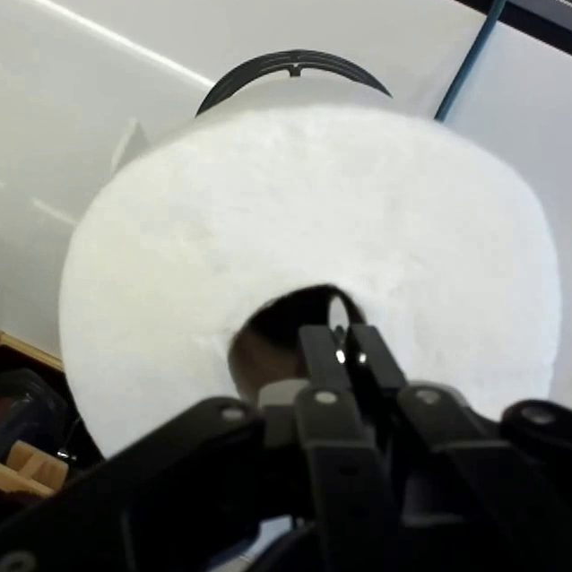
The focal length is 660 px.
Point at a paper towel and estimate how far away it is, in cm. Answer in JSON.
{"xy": [308, 190], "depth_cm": 17.2}
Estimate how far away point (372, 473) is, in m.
0.097
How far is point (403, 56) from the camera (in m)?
0.553
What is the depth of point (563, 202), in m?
0.567
